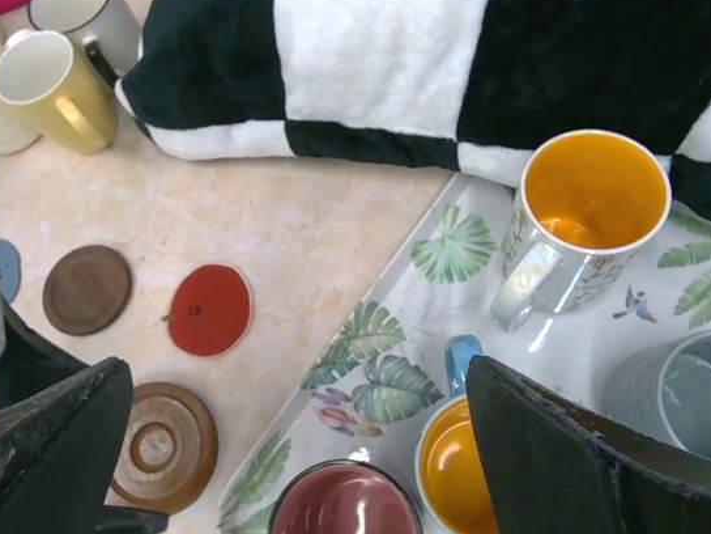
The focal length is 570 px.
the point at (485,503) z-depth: 33.2 cm
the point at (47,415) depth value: 9.6 cm
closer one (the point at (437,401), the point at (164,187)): the point at (437,401)
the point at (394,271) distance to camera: 48.0 cm
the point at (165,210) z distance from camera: 53.9 cm
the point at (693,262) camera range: 45.9 cm
